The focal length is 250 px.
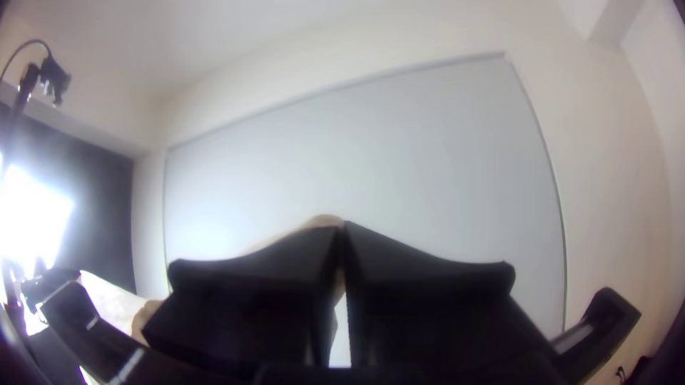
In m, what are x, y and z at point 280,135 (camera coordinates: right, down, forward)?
(-0.256, -0.112, 0.970)

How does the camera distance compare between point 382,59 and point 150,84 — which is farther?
point 150,84

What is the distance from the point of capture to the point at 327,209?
33.25 inches

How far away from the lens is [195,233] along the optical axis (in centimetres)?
99.4

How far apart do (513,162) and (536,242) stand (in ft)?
0.967

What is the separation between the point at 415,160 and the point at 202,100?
45.62 inches

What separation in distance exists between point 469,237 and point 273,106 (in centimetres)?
91.4

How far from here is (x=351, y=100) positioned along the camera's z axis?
36.09 inches

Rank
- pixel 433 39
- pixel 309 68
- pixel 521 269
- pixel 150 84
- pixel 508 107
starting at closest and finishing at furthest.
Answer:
pixel 521 269
pixel 508 107
pixel 433 39
pixel 309 68
pixel 150 84

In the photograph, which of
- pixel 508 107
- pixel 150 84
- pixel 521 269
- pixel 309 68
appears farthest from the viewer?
pixel 150 84

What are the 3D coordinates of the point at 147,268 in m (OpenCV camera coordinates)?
(-1.242, 0.667, 1.073)

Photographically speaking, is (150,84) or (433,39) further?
(150,84)

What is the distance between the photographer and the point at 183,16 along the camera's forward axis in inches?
33.04

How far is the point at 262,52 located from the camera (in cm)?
112.3

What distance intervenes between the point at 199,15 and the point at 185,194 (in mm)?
903

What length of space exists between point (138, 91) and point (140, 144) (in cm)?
36.3

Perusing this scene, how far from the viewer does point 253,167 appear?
97.1cm

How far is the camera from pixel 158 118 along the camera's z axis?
4.332ft

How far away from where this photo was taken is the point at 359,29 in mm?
990

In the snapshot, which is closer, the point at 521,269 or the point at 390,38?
the point at 521,269

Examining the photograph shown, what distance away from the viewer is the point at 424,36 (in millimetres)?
894

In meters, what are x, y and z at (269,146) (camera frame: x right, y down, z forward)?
(-0.302, -0.070, 0.973)

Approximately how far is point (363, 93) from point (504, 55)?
625 mm
